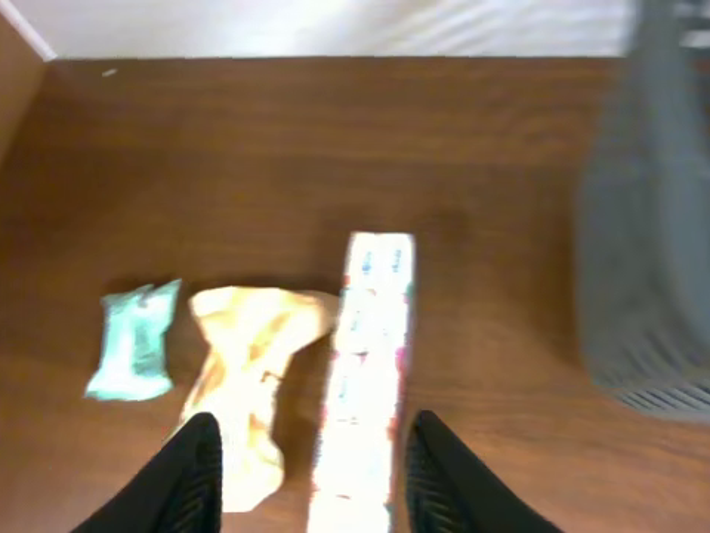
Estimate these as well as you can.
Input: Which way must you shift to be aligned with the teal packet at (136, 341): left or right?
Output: left
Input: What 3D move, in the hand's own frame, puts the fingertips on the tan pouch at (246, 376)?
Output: left by 7.4 centimeters, down by 20.9 centimeters, forward by 27.8 centimeters
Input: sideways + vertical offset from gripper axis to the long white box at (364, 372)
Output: right by 2.9 centimeters, down by 17.2 centimeters
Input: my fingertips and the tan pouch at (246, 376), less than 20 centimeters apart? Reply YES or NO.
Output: NO
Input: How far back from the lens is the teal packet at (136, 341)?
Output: approximately 45.6 centimeters
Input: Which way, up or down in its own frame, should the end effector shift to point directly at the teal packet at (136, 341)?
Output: down
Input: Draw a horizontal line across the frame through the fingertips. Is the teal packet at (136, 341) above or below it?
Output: above
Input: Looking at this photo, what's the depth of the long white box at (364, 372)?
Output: approximately 38.4 centimeters
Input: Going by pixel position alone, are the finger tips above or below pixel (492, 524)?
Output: above
